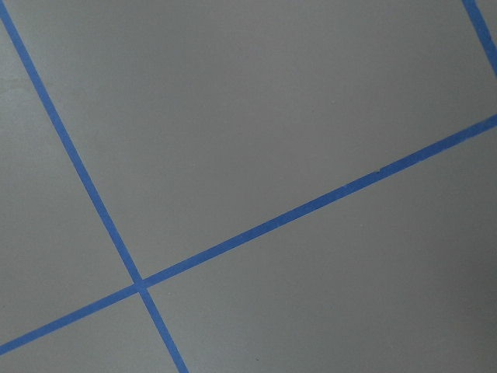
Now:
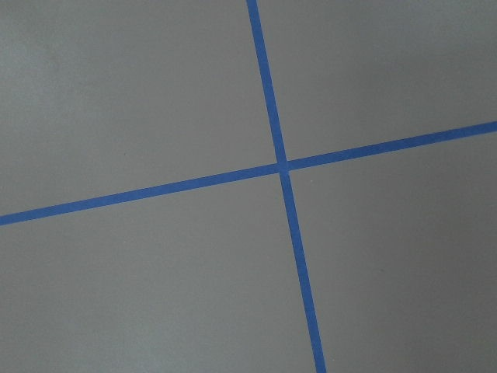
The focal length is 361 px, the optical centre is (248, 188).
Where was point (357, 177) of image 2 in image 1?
[210, 279]
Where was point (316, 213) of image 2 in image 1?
[183, 320]
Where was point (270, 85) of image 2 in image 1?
[106, 213]
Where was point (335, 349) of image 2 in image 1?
out of view
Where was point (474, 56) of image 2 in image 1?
[287, 136]
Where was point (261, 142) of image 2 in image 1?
[114, 268]
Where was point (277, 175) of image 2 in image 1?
[137, 295]
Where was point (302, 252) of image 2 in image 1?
[181, 359]
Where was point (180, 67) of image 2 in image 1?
[24, 218]
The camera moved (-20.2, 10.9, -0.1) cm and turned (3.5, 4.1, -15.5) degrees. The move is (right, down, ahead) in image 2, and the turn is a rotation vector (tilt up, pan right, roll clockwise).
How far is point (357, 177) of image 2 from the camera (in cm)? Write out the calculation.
Match in image 1: (210, 279)
Lens distortion: small
With the camera's turn undone = (210, 279) rotated by (-3.5, -4.1, 15.5) degrees = (156, 286)
Disparity in x = 156 - 357 = -201 px
Pixels from centre = 156 - 248 = -92 px
Depth = (focal length * move right - pixels from centre * move ahead) / disparity = (361 * (-20.2) - (-92) * (-0.1)) / (-201) = (-7292.2 - 9.2) / (-201) = -7301.4 / (-201) = 36.3 cm
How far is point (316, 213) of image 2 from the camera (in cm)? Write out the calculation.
Match in image 1: (183, 320)
Lens distortion: small
With the camera's turn undone = (183, 320) rotated by (-3.5, -4.1, 15.5) degrees = (117, 321)
Disparity in x = 117 - 316 = -199 px
Pixels from centre = 117 - 248 = -131 px
Depth = (focal length * move right - pixels from centre * move ahead) / disparity = (361 * (-20.2) - (-131) * (-0.1)) / (-199) = (-7292.2 - 13.1) / (-199) = -7305.3 / (-199) = 36.7 cm
